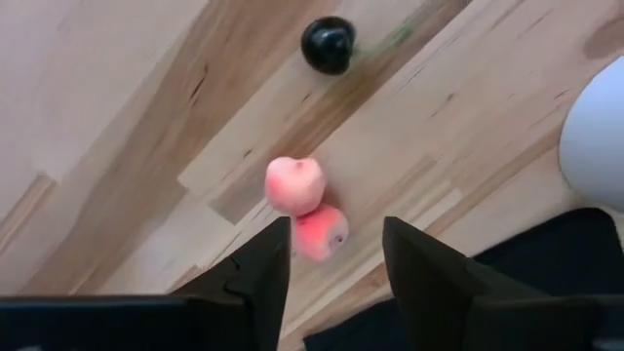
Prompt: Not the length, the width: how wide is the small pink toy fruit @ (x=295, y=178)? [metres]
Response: 0.030 metres

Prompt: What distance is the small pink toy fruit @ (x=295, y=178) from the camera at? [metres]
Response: 0.157 metres

